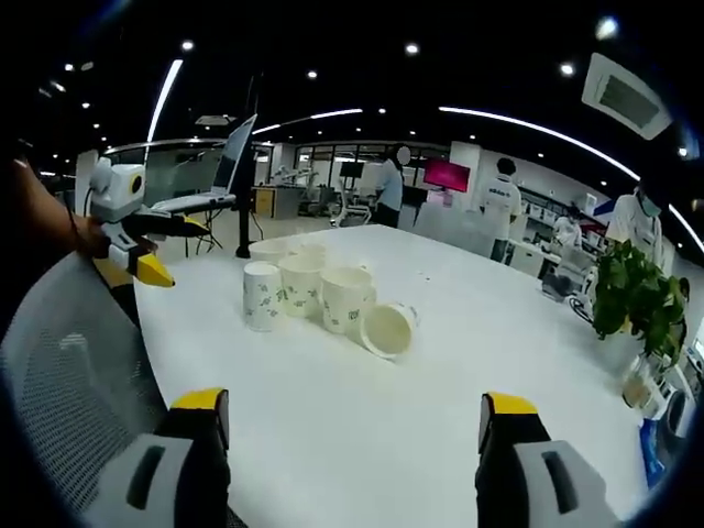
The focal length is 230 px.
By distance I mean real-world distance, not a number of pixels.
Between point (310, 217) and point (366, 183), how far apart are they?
60.47 inches

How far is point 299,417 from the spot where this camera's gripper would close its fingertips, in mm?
123

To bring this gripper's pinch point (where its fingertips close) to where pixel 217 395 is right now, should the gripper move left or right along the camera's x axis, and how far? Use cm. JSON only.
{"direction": "left", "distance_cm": 7.2}

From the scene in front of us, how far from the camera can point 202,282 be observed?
414mm

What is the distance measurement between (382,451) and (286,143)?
6269 mm

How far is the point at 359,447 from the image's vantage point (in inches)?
6.86

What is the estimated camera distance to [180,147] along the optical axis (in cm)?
373.6

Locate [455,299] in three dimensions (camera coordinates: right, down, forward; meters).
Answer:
(0.244, 0.046, 0.509)

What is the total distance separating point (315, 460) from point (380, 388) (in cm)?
11.7

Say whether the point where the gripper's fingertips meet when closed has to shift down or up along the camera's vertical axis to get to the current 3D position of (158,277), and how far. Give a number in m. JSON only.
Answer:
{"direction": "up", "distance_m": 0.058}

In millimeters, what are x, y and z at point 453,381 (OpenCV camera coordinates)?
(135, 134, 268)

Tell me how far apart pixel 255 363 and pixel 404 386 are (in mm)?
182

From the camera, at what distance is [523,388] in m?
0.248

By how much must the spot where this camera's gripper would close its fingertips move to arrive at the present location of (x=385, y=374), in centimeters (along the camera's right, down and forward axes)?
(3.0, 6.2, 14.4)

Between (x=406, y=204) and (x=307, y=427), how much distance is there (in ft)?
14.130

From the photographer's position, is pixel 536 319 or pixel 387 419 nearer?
pixel 387 419

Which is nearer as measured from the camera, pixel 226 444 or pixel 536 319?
pixel 226 444

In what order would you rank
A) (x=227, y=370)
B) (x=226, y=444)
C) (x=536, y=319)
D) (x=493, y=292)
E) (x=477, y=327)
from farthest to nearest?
(x=493, y=292) > (x=536, y=319) > (x=477, y=327) > (x=227, y=370) > (x=226, y=444)

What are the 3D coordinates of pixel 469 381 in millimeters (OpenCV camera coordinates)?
(159, 138, 267)

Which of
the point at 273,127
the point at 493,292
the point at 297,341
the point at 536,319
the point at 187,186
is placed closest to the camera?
the point at 297,341

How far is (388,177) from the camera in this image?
2.646 metres

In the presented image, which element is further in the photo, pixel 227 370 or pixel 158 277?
pixel 227 370

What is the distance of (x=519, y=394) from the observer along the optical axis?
0.782ft

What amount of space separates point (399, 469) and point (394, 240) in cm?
93.9

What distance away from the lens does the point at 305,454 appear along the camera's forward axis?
0.521 ft

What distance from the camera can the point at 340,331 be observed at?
0.338 meters

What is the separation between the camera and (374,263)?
2.190ft
